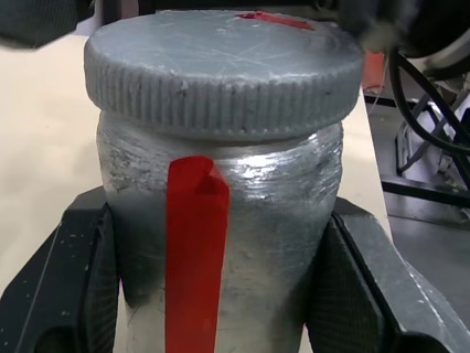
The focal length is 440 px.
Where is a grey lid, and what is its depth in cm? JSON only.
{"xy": [194, 74], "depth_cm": 6.0}
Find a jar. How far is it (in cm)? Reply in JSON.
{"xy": [248, 92], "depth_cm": 5.9}
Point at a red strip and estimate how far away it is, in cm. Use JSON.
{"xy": [196, 190], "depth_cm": 6.3}
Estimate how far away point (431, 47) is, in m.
0.254
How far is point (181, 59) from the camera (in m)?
0.066
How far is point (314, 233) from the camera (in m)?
0.074
